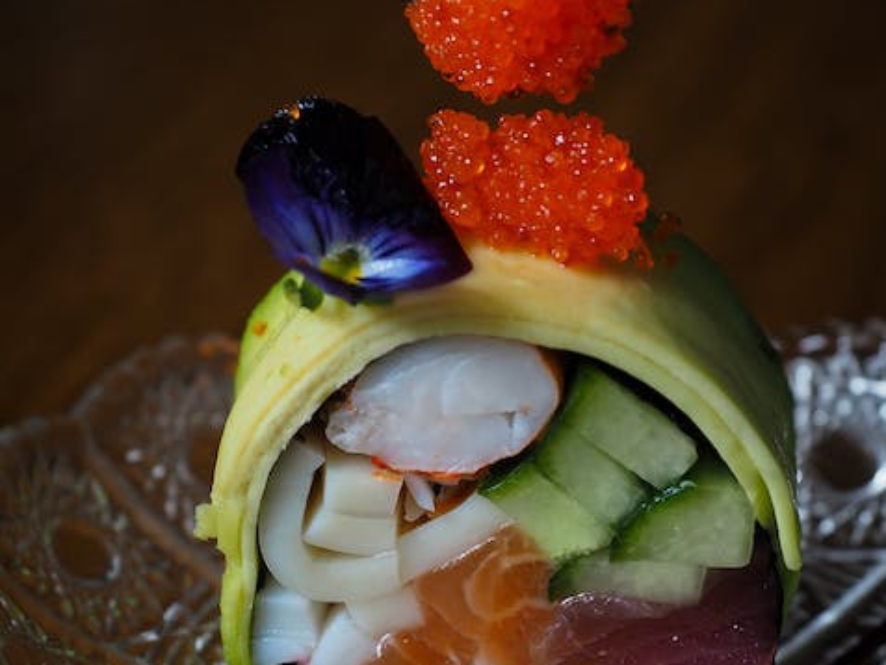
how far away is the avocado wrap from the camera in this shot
292 millimetres
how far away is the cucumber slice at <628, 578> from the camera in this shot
304 millimetres
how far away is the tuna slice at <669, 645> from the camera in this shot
307 millimetres
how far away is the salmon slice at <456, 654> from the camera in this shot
309 millimetres
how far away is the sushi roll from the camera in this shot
303 millimetres
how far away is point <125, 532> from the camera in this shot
351 millimetres
